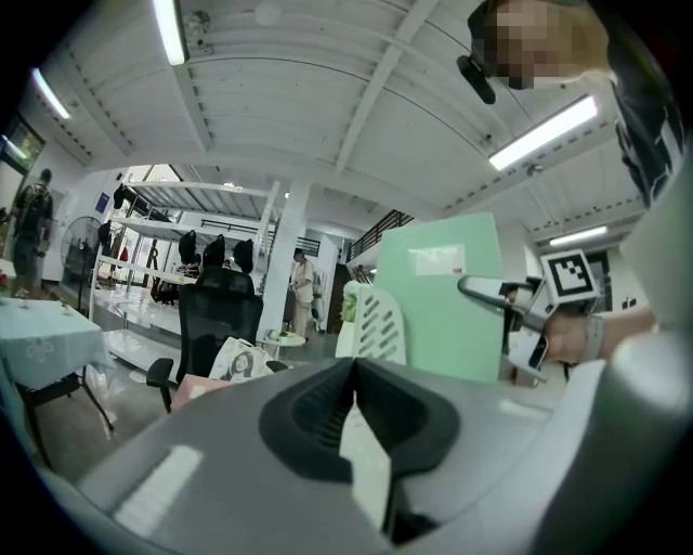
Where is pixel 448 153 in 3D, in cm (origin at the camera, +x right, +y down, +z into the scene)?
(115.6, -144.9, 147.8)

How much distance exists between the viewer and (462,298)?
21.3cm

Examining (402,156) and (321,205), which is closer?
(402,156)

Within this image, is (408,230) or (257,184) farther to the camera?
(257,184)

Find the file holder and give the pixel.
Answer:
(373, 325)

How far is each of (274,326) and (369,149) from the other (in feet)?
7.577

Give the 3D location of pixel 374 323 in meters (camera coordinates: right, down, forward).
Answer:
(0.044, 0.087, 0.296)

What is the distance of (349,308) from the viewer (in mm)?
530

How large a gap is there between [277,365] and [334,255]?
312.6 cm

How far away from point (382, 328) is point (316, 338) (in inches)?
115.19

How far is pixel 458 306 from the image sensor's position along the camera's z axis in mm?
215

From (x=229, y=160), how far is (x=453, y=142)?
8.955ft

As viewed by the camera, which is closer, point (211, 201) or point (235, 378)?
point (235, 378)

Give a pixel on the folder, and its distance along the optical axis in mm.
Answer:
(439, 298), 242 mm

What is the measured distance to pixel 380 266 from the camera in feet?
1.140

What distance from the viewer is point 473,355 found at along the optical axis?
17.5 centimetres

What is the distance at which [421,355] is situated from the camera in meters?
0.223

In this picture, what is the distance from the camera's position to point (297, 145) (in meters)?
1.686

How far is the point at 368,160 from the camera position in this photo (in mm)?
1853
